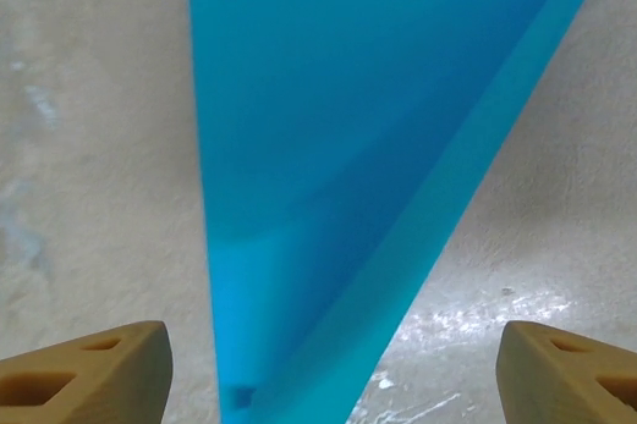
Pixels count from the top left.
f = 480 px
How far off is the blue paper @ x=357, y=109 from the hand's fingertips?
0.054 m.

